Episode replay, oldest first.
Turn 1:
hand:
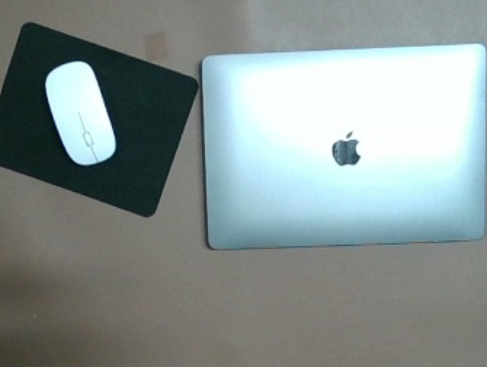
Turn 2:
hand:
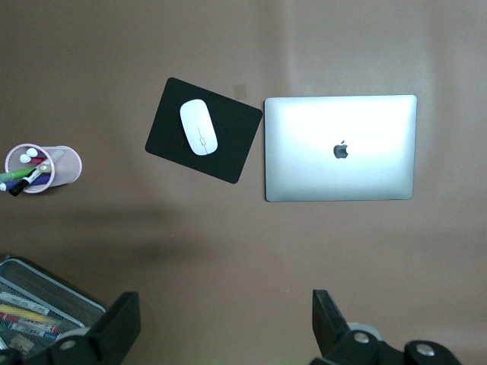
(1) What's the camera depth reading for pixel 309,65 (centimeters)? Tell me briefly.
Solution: Pixel 309,65 is at a depth of 58.6 cm.
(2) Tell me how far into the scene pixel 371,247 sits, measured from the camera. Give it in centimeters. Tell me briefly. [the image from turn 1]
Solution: Pixel 371,247 is at a depth of 64.7 cm.
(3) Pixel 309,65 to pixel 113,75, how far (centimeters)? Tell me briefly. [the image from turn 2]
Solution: In the real scene, pixel 309,65 and pixel 113,75 are separated by 39.8 cm, point to point.
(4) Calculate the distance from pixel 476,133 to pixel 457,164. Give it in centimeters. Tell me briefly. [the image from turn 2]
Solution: The distance from pixel 476,133 to pixel 457,164 is 6.9 cm.
